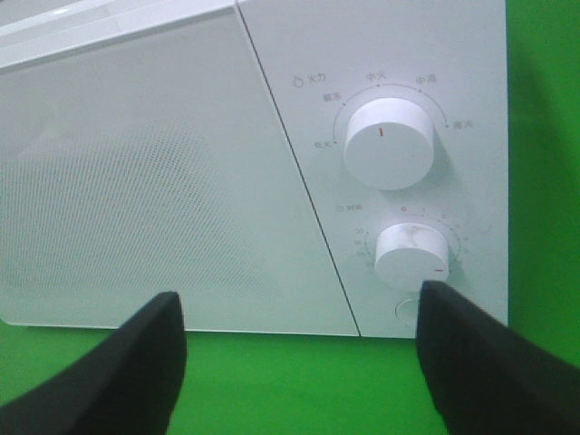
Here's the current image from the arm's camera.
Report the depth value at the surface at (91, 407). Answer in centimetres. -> About 6.8 cm
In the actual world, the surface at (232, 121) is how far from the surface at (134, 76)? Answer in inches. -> About 1.8 in
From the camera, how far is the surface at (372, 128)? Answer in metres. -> About 0.176 m
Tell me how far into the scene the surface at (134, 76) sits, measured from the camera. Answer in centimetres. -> About 19.6 cm
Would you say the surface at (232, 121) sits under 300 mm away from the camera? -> Yes
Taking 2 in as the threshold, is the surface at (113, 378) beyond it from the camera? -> Yes
